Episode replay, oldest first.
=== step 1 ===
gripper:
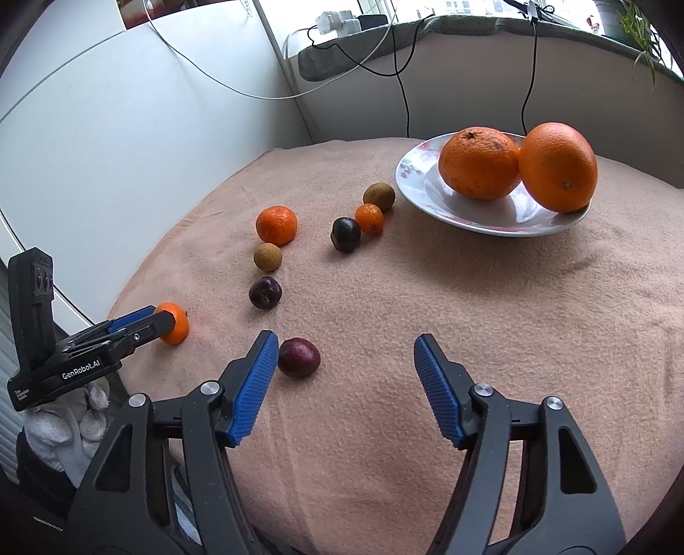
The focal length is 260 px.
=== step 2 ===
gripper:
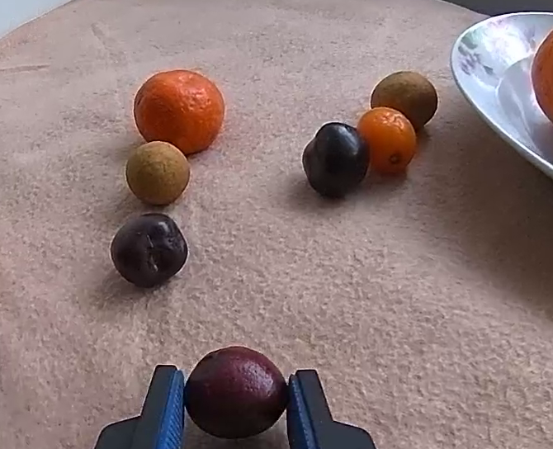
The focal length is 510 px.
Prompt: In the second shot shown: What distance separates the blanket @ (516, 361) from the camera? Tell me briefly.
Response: I'd estimate 5.2 in.

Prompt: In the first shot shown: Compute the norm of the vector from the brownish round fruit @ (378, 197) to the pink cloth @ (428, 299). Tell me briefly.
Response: It comes to 4.3 in.

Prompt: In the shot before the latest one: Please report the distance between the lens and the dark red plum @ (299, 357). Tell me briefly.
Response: Roughly 5.5 in from the viewpoint.

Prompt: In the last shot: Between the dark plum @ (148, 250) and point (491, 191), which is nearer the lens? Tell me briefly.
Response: It's the dark plum @ (148, 250).

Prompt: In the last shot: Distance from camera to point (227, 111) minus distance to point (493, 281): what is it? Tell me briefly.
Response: The gap is 3.7 in.

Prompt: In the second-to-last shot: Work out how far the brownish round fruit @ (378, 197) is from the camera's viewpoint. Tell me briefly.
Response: It's roughly 8.9 in from the lens.

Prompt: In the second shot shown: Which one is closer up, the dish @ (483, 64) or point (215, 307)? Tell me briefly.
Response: Pretty sure it's point (215, 307).

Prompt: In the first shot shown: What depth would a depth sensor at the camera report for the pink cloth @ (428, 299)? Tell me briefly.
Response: The pink cloth @ (428, 299) sits about 6.1 in away.

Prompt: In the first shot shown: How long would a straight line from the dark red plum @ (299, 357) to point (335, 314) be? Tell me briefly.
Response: Somewhere around 1.7 in.

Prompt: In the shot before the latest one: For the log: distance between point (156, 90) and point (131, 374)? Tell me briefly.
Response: It comes to 16.5 in.

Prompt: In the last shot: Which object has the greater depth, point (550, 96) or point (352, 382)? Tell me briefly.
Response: Point (550, 96) is the more distant one.

